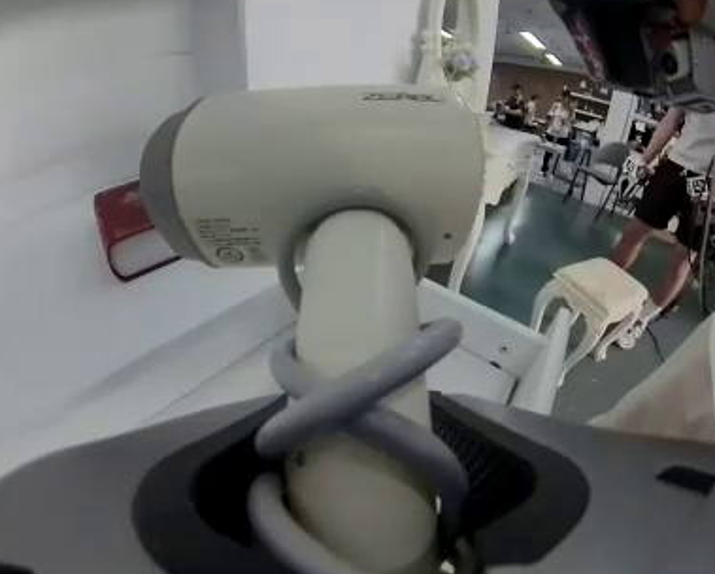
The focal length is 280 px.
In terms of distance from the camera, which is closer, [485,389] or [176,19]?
[485,389]

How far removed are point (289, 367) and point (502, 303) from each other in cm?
156.3

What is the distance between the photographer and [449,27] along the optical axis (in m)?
1.065

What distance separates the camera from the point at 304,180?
9.7 centimetres

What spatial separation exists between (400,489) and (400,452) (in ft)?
0.039

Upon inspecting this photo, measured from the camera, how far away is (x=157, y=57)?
459mm

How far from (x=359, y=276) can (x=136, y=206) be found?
0.344 m

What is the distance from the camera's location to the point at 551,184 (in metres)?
3.042

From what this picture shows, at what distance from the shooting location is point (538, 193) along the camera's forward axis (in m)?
2.777

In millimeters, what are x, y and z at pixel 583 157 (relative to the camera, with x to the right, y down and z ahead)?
(2700, -1474, 2636)

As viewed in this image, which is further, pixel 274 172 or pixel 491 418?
pixel 274 172

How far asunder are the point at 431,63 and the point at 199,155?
130.5 centimetres

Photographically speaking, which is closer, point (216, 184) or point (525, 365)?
point (216, 184)

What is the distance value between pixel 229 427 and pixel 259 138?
96 millimetres

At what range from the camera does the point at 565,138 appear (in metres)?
3.429

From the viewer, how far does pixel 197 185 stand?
9.8cm

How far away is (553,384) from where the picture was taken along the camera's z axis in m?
0.195

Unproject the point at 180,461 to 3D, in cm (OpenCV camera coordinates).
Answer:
(-4.1, 4.2, 5.6)

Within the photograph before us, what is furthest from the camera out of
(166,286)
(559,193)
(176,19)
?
(559,193)

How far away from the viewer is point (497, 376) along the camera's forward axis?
12.31 inches

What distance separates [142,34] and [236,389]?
0.772m

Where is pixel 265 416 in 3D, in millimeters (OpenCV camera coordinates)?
(-28, 39, 81)

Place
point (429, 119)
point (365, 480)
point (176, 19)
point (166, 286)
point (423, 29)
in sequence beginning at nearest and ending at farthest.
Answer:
1. point (365, 480)
2. point (429, 119)
3. point (166, 286)
4. point (176, 19)
5. point (423, 29)
